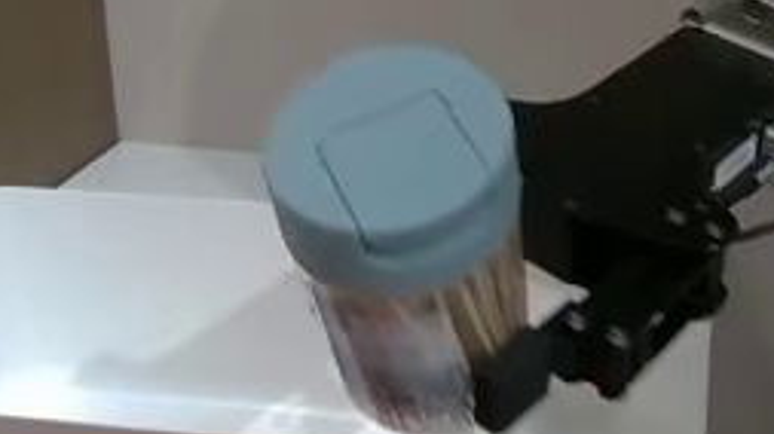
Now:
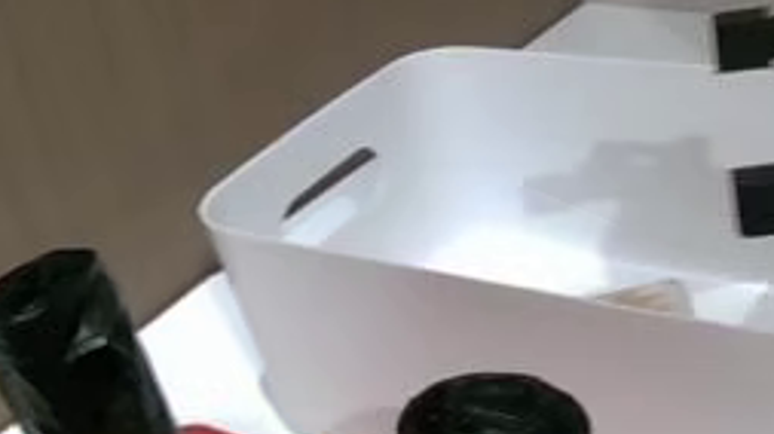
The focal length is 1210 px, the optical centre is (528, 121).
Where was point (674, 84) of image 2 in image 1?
[222, 217]
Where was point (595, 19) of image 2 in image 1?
[130, 158]
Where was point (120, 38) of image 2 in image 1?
out of view
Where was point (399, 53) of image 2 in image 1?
out of view
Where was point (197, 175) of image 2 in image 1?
out of view
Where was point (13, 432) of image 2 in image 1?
out of view
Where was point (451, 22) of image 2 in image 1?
out of view
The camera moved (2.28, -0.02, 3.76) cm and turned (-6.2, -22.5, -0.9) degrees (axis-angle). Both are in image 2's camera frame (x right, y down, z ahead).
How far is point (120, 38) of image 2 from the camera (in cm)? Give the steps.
In image 1: out of view, so can't triangulate
Depth by eye: about 60.1 cm
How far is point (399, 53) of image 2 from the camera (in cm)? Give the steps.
In image 1: out of view, so can't triangulate
Depth by eye: about 80.0 cm
